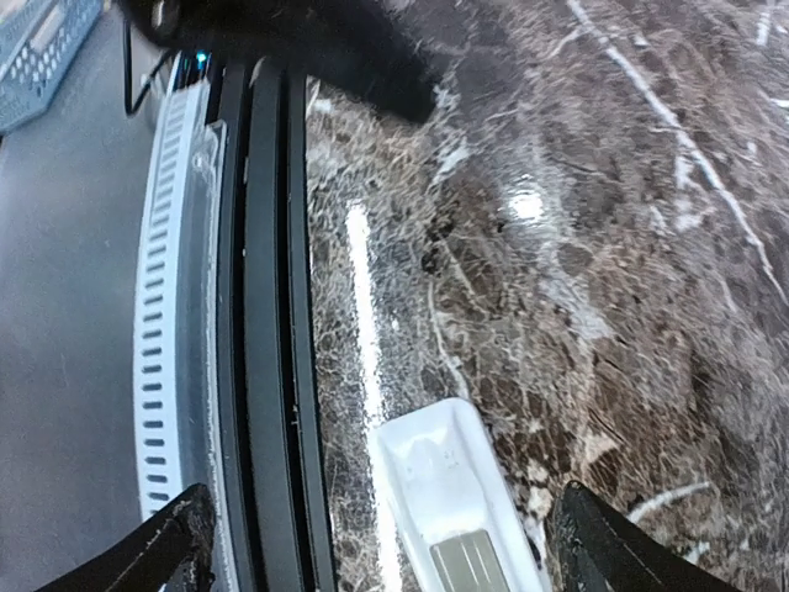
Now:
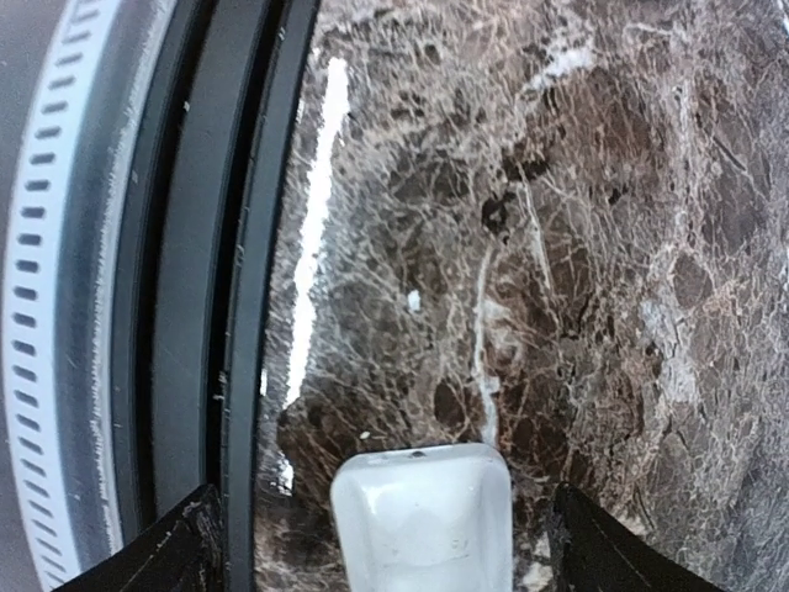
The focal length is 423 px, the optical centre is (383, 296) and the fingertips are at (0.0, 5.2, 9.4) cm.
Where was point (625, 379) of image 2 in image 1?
[545, 334]
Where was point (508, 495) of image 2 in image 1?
[479, 422]
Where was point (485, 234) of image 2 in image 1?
[426, 276]
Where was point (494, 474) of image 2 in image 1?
[462, 407]
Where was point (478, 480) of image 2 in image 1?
[452, 412]
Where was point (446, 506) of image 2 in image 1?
[435, 433]
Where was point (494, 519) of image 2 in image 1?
[472, 439]
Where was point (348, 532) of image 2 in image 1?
[378, 468]
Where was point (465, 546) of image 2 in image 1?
[453, 456]
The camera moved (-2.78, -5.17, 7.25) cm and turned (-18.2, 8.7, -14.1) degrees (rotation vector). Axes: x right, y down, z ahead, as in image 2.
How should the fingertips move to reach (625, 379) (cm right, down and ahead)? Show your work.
In image 1: (545, 334)
Lens distortion: large, but it has little effect on this depth
With the camera's turn undone = (545, 334) rotated by (18.2, -8.7, 14.1) degrees = (479, 230)
Parallax in y = 230 − 379 = -149 px
Pixels from centre = 230 − 296 = -66 px
Depth = (focal length × move down − pixels from centre × move ahead) / parallax = (423 × (-5.17) − (-66) × 7.25) / (-149) = (-2186.91 − (-478.5)) / (-149) = -1708.41 / (-149) = 11.5 cm
Right of the camera ≈ 7.5 cm
Down from the camera ≈ 2.6 cm
From the fingertips = (right, down, depth) − fingertips = (7.5, 2.6, 11.5) − (0.0, 5.2, 9.4) = (7.5, -2.6, 2.1) cm
Between the fingers? no
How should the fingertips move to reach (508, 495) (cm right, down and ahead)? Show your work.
In image 1: (479, 422)
Lens distortion: large, but it has little effect on this depth
With the camera's turn undone = (479, 422) rotated by (18.2, -8.7, 14.1) degrees = (395, 295)
Parallax in y = 295 − 495 = -200 px
Pixels from centre = 295 − 296 = -1 px
Depth = (focal length × move down − pixels from centre × move ahead) / parallax = (423 × (-5.17) − (-1) × 7.25) / (-200) = (-2186.91 − (-7.25)) / (-200) = -2179.66 / (-200) = 10.9 cm
Right of the camera ≈ 3.6 cm
Down from the camera ≈ 5.7 cm
From the fingertips = (right, down, depth) − fingertips = (3.6, 5.7, 10.9) − (0.0, 5.2, 9.4) = (3.6, 0.5, 1.5) cm
Between the fingers? maybe
